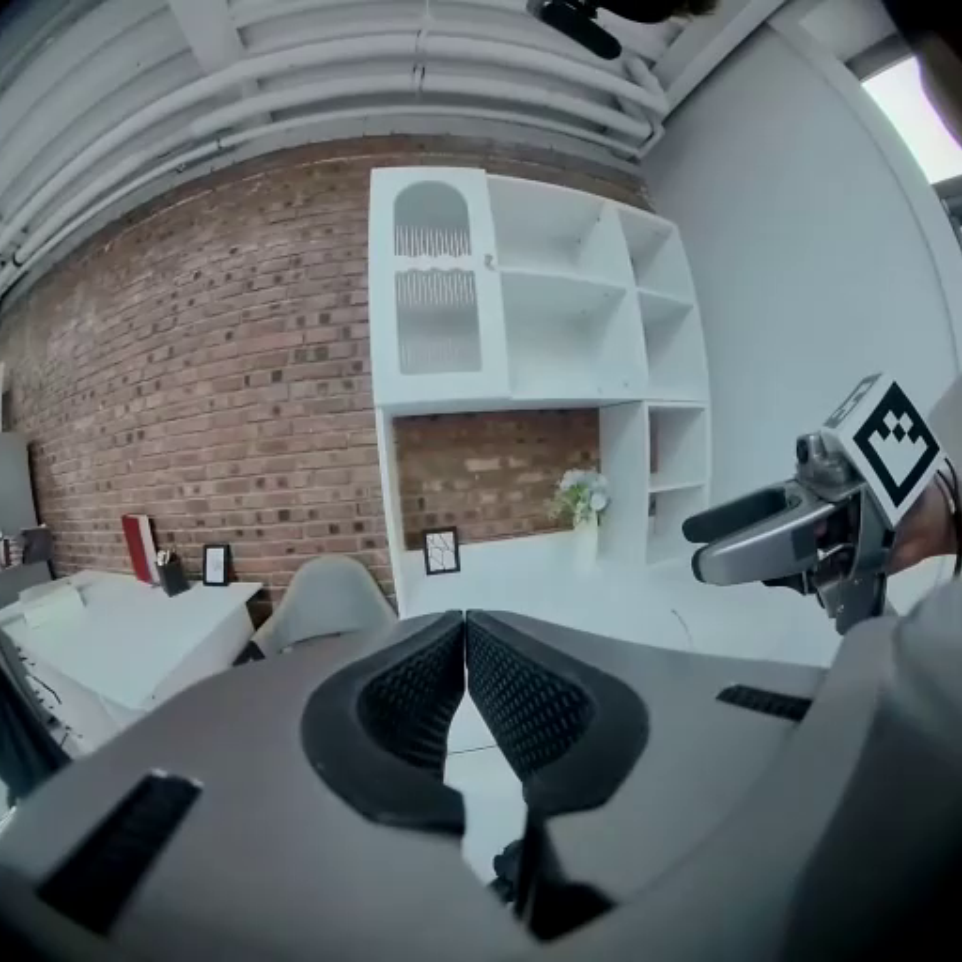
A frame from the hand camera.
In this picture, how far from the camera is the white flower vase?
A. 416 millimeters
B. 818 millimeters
B
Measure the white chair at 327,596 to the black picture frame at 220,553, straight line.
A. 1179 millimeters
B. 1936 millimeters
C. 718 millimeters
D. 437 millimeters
D
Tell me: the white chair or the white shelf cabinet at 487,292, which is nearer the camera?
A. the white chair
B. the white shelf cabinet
B
